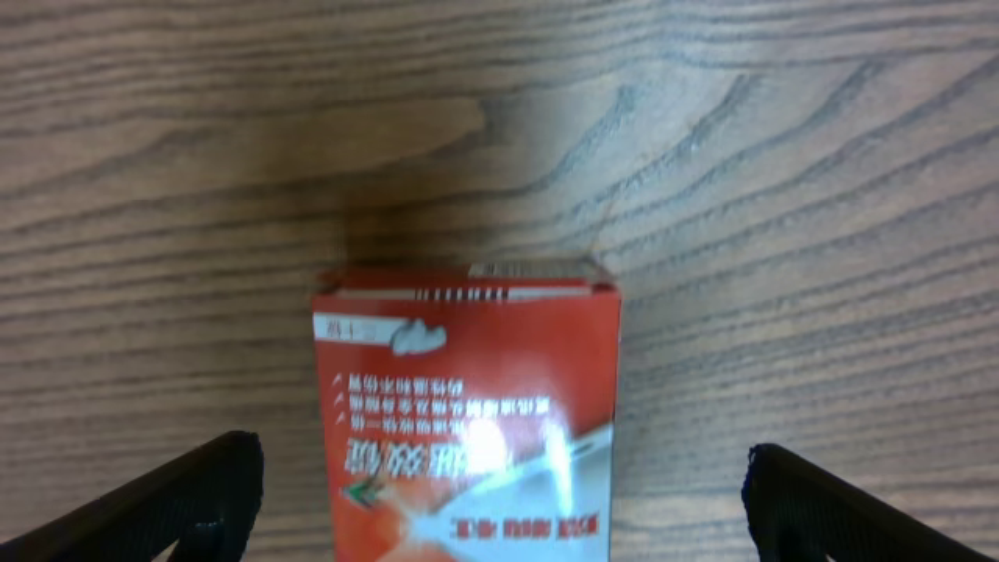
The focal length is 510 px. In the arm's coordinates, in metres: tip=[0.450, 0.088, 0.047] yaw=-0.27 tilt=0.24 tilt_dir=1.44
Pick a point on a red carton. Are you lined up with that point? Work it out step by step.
Red carton: pixel (465, 352)
Going straight down, the gripper lands at: (500, 408)
Error right in the image ≈ -0.008 m
Error up in the image ≈ 0.014 m
Image right, in the arm's axes = (cos(yaw), sin(yaw)) = (cos(-0.27), sin(-0.27)) = (0.964, -0.267)
Image up, in the arm's axes = (-sin(yaw), cos(yaw)) = (0.267, 0.964)
Move = error right × image right + error up × image up = -0.008 × (0.964, -0.267) + 0.014 × (0.267, 0.964) = (-0.004, 0.016) m
Goal = tip + move = (0.450, 0.088) + (-0.004, 0.016) = (0.446, 0.104) m
Distance to move = √((-0.004)² + 0.016²) = 0.016 m
Lined up (within 0.02 m)? 0.016 < 0.02, so yes
